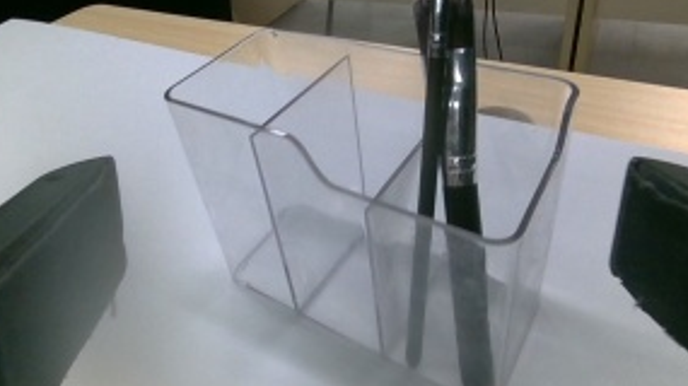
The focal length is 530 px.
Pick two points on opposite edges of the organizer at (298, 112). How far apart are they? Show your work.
Physical span ≈ 11.4 cm
Opposite edges: (329, 329), (381, 47)
Span in pixels = sqrt((381 - 329)^2 + (329 - 47)^2) = 287 px
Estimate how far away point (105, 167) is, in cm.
8.6
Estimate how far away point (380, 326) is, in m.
0.189
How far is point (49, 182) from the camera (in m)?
0.081
